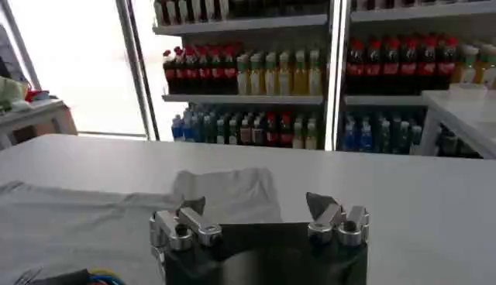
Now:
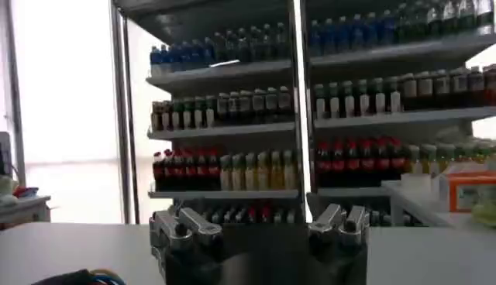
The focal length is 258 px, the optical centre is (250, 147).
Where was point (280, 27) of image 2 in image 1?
out of view
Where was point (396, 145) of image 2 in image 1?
[448, 46]
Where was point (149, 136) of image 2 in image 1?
[155, 31]
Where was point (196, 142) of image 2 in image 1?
[209, 37]
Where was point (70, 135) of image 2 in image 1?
[69, 29]
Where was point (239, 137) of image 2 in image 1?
[258, 32]
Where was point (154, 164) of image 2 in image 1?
[164, 65]
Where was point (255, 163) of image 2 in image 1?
[276, 64]
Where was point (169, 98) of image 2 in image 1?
out of view
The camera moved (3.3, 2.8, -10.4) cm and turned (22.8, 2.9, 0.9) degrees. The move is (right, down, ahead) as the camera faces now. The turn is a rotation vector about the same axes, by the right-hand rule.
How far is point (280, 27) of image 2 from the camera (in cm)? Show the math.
Match in image 1: out of view, so can't triangulate
Depth ≈ 144.3 cm
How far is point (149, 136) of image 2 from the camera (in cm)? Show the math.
Match in image 1: (155, 31)
Lens distortion: small
Corrected for the turn = (155, 31) rotated by (-22.8, -2.9, -0.9) degrees = (148, 141)
Parallax in y = 141 - 136 = 5 px, too small to triangulate
Depth ≈ 158.2 cm
